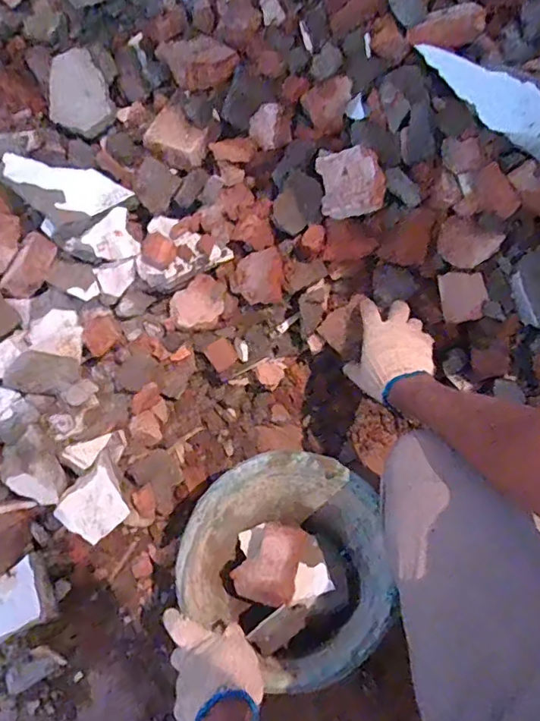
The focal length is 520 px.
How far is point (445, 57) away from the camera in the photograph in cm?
76.2

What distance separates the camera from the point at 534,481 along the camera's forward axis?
462 millimetres

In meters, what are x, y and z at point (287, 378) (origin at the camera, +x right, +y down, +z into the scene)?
(0.029, 0.030, 0.887)

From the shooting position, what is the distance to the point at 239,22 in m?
0.783

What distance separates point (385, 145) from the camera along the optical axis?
783mm

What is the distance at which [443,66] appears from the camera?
762 millimetres

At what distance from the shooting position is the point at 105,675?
710mm

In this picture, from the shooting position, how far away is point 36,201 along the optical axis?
766 millimetres

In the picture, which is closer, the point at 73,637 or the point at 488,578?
the point at 488,578

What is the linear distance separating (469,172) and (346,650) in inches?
25.47

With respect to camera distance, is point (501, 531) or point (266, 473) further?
point (266, 473)

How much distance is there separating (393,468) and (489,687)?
0.726ft

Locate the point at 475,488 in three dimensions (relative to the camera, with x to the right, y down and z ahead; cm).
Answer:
(19.9, 12.4, 50.7)

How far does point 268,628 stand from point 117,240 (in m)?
0.566

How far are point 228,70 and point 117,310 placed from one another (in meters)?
0.399

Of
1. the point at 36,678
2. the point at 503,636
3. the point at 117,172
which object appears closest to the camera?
the point at 503,636

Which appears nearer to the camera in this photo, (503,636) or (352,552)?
(503,636)

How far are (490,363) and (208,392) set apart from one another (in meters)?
0.434

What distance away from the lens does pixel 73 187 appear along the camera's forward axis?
765 millimetres

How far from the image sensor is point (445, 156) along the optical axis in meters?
0.753

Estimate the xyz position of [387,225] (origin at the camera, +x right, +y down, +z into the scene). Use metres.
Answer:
(0.172, -0.199, 0.767)

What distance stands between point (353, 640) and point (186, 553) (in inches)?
8.65

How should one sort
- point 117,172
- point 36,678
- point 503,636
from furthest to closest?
point 117,172
point 36,678
point 503,636
